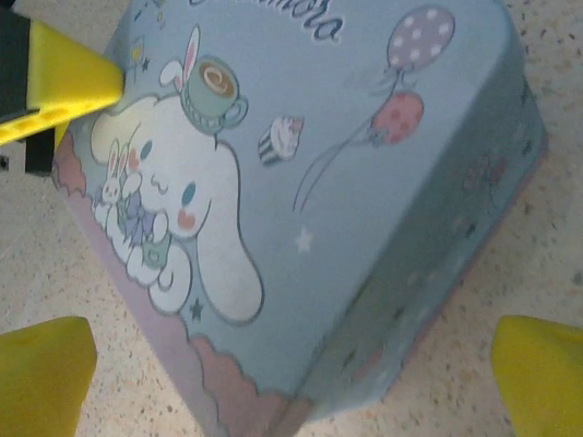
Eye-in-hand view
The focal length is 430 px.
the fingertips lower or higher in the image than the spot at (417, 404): higher
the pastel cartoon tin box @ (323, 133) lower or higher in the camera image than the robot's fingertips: higher
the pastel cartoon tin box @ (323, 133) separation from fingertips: 5.0 cm
